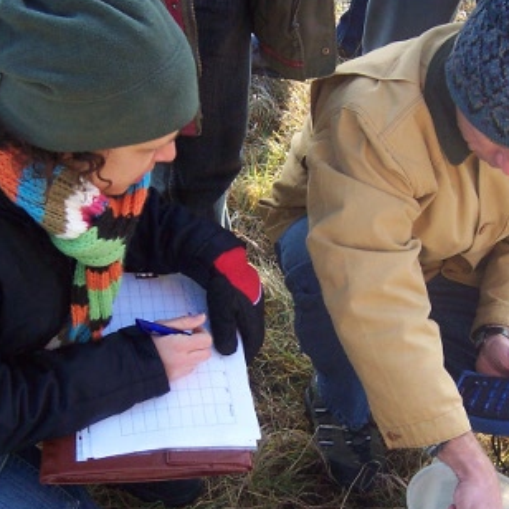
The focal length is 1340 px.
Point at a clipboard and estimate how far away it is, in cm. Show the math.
Position in the image: (184, 407)
Endpoints: (111, 483), (205, 301)
Size in pixels = √((205 - 111)² + (483 - 301)²) = 205 px
Physical size ≈ 23.9 cm
Depth = focal length · physical size / size in pixels = 1340 · 23.9 / 205 = 156.2 cm
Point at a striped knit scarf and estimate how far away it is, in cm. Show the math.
Position in the image: (76, 233)
Endpoints: (12, 151), (109, 319)
Size in pixels = √((109 - 12)² + (319 - 151)²) = 194 px
Physical size ≈ 21.1 cm
Depth = focal length · physical size / size in pixels = 1340 · 21.1 / 194 = 145.7 cm
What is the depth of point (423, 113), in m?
1.630
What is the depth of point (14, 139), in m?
1.363
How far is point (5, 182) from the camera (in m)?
1.383
